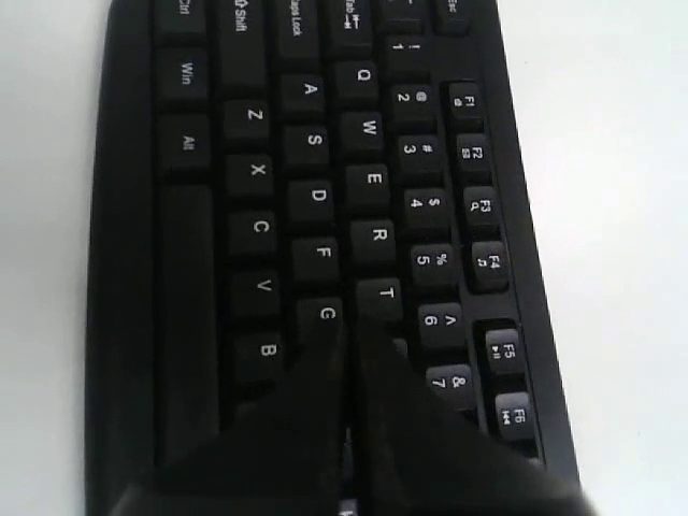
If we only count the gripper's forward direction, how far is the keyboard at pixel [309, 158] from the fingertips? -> ~3 inches.
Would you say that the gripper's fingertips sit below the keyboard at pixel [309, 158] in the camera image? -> Yes.
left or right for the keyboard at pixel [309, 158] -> Left.
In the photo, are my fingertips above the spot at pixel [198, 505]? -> Yes.
